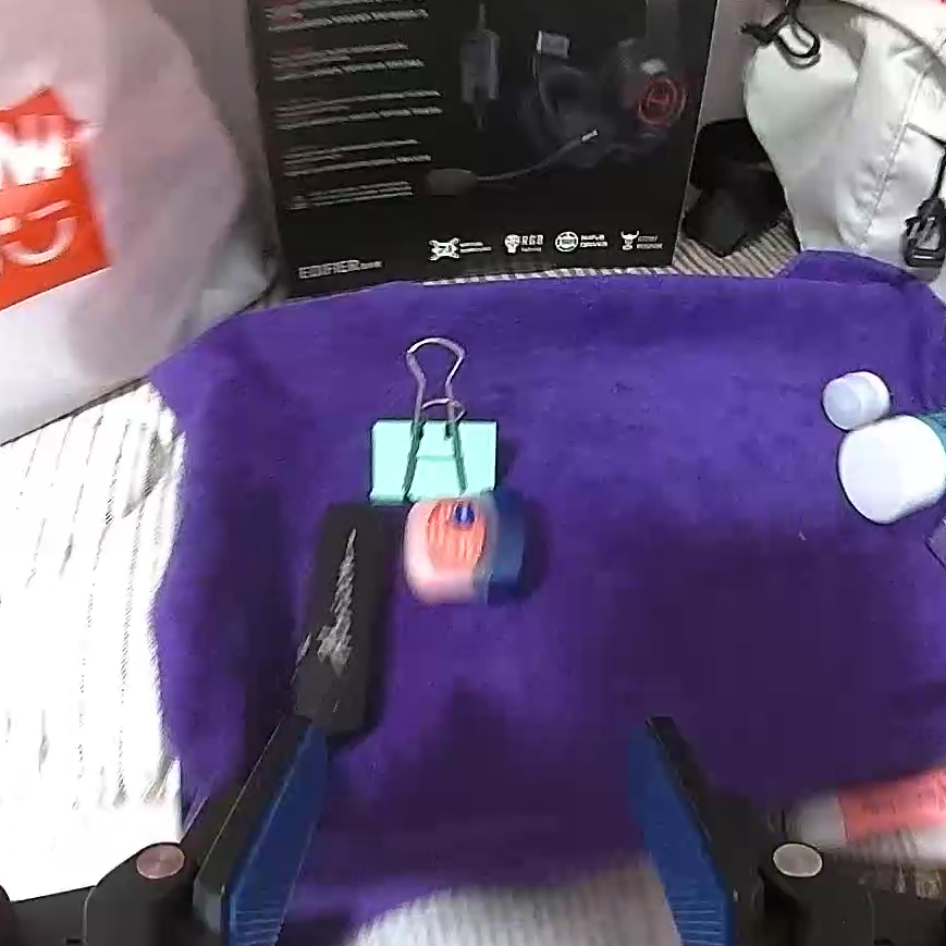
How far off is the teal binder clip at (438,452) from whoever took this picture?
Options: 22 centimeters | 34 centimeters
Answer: 22 centimeters
